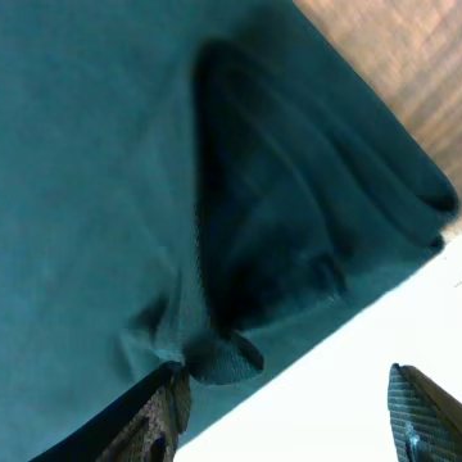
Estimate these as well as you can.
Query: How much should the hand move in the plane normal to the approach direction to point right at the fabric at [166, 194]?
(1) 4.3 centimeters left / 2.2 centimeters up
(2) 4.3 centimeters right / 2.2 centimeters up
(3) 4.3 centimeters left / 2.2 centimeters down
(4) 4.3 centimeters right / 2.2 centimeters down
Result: 1
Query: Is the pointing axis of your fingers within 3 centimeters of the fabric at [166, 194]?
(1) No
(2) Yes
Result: 1
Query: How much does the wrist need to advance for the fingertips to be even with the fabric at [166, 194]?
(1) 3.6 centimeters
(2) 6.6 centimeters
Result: 2
